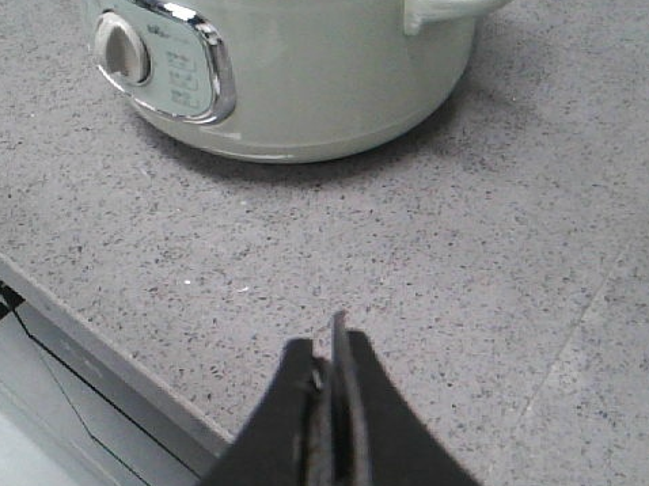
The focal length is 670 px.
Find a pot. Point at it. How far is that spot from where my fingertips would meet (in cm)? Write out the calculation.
Where the fingertips would meet: at (333, 387), depth ≈ 11.7 cm
Pot: at (255, 63), depth ≈ 33.8 cm
Ahead = object depth - fingertip depth = 33.8 - 11.7 = 22.1 cm
Right of the fingertips ≈ -3.4 cm
Down from the fingertips ≈ -10.3 cm
Straight-line distance = sqrt(ahead^2 + right^2 + down^2) = sqrt(22.1^2 + (-3.4)^2 + (-10.3)^2) = 24.6 cm
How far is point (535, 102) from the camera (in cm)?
46.1
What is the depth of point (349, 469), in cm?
8.6
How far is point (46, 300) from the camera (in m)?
0.36
